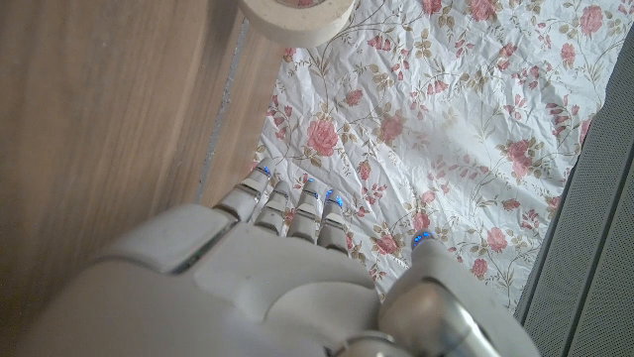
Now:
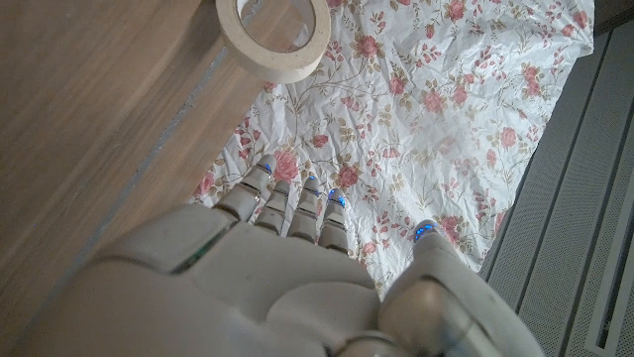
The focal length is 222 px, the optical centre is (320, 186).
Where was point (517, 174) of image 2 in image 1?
[607, 64]
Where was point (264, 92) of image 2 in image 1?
[285, 62]
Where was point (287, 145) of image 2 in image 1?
[321, 112]
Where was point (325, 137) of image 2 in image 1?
[359, 91]
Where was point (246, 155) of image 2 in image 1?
[283, 135]
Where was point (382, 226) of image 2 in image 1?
[439, 171]
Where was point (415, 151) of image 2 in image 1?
[466, 76]
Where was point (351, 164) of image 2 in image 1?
[392, 113]
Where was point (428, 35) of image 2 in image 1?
out of view
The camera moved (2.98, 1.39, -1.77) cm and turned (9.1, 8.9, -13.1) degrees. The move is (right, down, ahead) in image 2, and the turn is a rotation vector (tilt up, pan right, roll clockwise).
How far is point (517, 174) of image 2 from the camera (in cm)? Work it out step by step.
Same point in image 1: (607, 64)
Lens distortion: small, but non-square pixels can throw off triangulation
Depth by eye ~ 72.9 cm
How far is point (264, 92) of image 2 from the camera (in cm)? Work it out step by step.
Same point in image 1: (285, 62)
Lens distortion: small, but non-square pixels can throw off triangulation
Depth by eye ~ 54.7 cm
